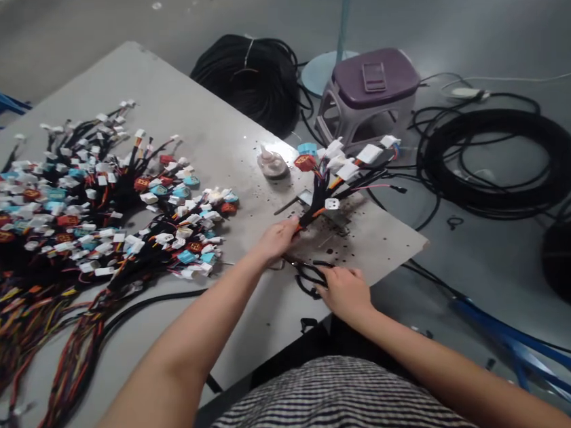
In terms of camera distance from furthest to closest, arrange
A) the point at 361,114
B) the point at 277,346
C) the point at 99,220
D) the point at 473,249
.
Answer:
the point at 473,249
the point at 361,114
the point at 99,220
the point at 277,346

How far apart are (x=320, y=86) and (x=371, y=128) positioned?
0.50m

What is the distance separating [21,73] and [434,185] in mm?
2850

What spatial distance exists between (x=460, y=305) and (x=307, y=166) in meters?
1.31

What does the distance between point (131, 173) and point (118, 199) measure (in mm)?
94

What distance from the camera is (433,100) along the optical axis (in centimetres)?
125.5

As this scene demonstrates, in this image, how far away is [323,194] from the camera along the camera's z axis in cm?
36.8

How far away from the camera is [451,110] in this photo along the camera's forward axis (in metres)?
1.24

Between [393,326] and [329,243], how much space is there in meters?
0.22

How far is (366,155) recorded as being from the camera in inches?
10.52

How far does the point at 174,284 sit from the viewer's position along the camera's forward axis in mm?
524

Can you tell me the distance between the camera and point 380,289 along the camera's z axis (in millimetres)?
1234

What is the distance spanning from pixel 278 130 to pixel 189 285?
1.16 meters

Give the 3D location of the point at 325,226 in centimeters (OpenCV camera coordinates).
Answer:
(9.2, 3.7, 49.9)

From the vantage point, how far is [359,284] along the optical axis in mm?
403

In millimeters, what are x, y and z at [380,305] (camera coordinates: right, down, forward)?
(534, 685, 1244)

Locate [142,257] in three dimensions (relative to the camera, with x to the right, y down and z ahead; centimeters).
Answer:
(-32.8, 13.0, 48.5)

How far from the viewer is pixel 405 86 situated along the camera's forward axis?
0.79 meters

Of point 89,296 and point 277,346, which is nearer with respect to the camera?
point 277,346

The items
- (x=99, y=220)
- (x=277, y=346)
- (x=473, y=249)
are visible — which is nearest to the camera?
(x=277, y=346)

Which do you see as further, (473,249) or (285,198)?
(473,249)

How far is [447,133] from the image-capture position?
1197 millimetres

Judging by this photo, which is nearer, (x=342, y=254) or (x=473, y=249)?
(x=342, y=254)
